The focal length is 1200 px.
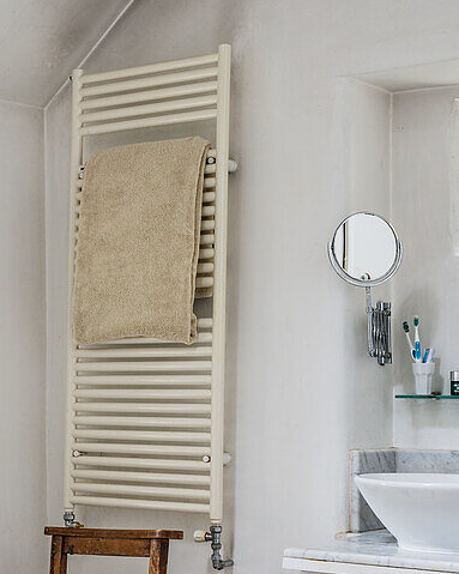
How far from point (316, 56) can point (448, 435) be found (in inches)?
41.4

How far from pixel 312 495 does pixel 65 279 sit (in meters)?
1.01

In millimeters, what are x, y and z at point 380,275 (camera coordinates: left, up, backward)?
(-381, 28, -3092)

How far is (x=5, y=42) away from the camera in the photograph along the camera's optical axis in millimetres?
3324

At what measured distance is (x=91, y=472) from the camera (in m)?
3.33

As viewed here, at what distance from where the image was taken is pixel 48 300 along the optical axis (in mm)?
3597

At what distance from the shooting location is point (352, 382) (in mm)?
3095

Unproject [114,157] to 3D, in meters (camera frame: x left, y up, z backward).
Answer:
(0.32, 0.36, -3.34)

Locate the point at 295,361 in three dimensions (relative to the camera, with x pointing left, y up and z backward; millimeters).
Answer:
(-172, -196, -3162)

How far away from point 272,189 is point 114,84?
56 centimetres

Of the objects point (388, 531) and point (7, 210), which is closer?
point (388, 531)

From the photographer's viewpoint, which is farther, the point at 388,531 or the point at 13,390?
the point at 13,390

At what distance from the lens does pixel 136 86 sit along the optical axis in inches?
132

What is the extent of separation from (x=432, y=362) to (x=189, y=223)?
739 mm

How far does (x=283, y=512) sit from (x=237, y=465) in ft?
0.60

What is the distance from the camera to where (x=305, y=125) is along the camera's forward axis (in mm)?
3206

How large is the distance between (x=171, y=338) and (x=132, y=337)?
12 cm

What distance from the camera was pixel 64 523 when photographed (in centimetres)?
336

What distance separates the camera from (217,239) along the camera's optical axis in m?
3.16

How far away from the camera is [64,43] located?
137 inches
